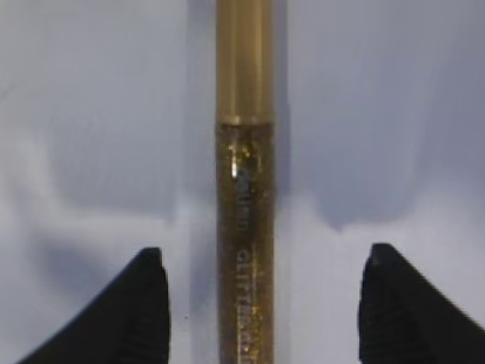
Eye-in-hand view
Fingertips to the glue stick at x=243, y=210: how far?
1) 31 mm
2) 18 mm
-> 2)
